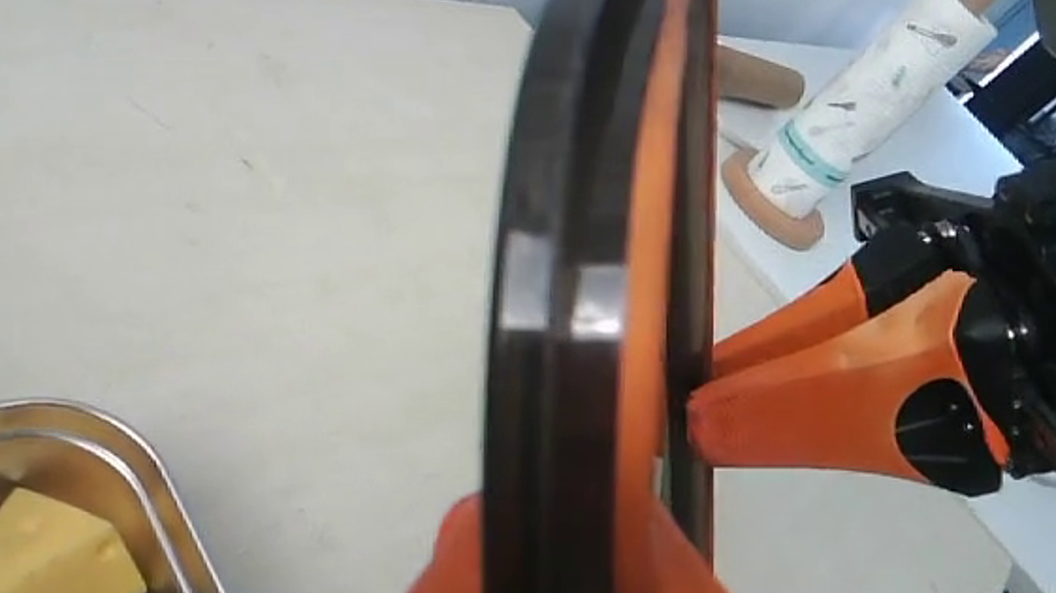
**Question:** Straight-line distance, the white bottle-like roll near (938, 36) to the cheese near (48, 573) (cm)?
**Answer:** Approximately 81.7 centimeters.

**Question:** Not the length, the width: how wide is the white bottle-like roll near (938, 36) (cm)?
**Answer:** Roughly 7.5 centimeters.

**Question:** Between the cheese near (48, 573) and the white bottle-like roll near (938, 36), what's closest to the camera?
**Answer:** The cheese is the nearer one.

